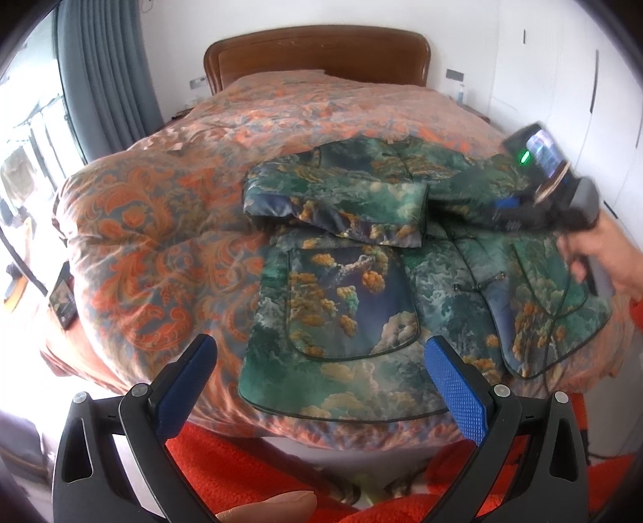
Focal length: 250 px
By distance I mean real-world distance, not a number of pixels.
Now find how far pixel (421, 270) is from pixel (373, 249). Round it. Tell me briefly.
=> approx 7cm
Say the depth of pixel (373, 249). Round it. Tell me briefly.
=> Roughly 30cm from the viewpoint.
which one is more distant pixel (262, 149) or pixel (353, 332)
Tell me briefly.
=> My answer is pixel (262, 149).
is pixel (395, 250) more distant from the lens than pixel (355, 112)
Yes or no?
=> No
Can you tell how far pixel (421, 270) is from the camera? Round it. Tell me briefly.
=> It's roughly 28cm from the lens.
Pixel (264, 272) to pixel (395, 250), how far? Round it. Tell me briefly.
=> I get 17cm.
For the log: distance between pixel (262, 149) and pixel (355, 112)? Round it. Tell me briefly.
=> That's roughly 55cm.
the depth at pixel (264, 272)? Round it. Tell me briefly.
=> 30cm or so.
